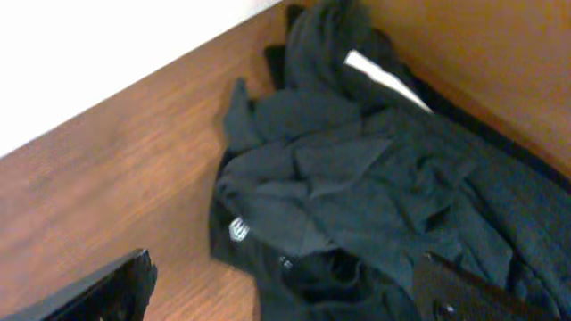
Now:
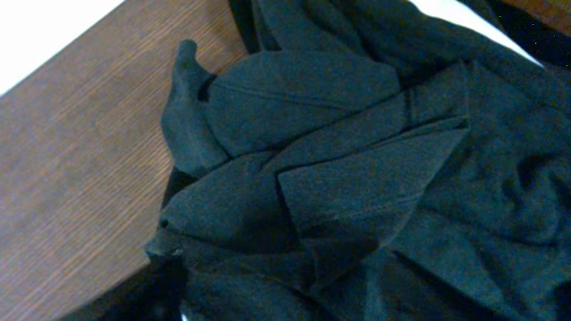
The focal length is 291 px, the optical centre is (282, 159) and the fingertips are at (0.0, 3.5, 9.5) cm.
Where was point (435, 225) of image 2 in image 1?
[371, 183]
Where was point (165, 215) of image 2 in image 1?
[228, 168]
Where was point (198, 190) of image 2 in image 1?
[249, 156]
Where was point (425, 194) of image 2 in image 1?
[368, 169]
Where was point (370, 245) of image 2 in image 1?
[338, 187]
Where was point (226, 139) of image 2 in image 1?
[264, 133]
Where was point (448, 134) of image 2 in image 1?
[383, 140]
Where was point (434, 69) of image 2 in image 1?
[378, 108]
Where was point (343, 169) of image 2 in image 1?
[328, 152]
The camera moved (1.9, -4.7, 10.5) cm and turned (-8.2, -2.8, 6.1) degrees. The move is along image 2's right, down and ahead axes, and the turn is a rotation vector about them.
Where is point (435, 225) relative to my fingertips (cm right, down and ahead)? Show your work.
In image 1: (371, 183)
Lens distortion: small
Without the rotation = (371, 183) rotated by (8.2, 2.8, -6.1) degrees = (387, 131)
Shift in y = 131 - 225 = -94 px
Pixels from centre = 131 - 159 = -28 px
Depth = (focal length * move down - pixels from centre * move ahead) / shift = (291 * (-4.7) - (-28) * 10.5) / (-94) = (-1367.7 - (-294)) / (-94) = -1073.7 / (-94) = 11.4 cm
Right of the camera = (x - centre x) * depth / focal length = (435 - 282) * 11.4 / 291 = 6.0 cm
Down from the camera = (y - centre y) * depth / focal length = (225 - 159) * 11.4 / 291 = 2.6 cm
From the fingertips = (right, down, depth) - fingertips = (6.0, 2.6, 11.4) - (0.0, 3.5, 9.5) = (6.0, -0.9, 1.9) cm
Between the fingers? no
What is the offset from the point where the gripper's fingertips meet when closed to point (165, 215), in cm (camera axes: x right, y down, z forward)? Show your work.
In image 1: (228, 168)
Lens distortion: small
Without the rotation = (228, 168) rotated by (8.2, 2.8, -6.1) degrees = (241, 131)
Shift in y = 131 - 215 = -84 px
Pixels from centre = 131 - 159 = -28 px
Depth = (focal length * move down - pixels from centre * move ahead) / shift = (291 * (-4.7) - (-28) * 10.5) / (-84) = (-1367.7 - (-294)) / (-84) = -1073.7 / (-84) = 12.8 cm
Right of the camera = (x - centre x) * depth / focal length = (165 - 282) * 12.8 / 291 = -5.1 cm
Down from the camera = (y - centre y) * depth / focal length = (215 - 159) * 12.8 / 291 = 2.5 cm
From the fingertips = (right, down, depth) - fingertips = (-5.1, 2.5, 12.8) - (0.0, 3.5, 9.5) = (-5.1, -1.0, 3.3) cm
Between the fingers? no
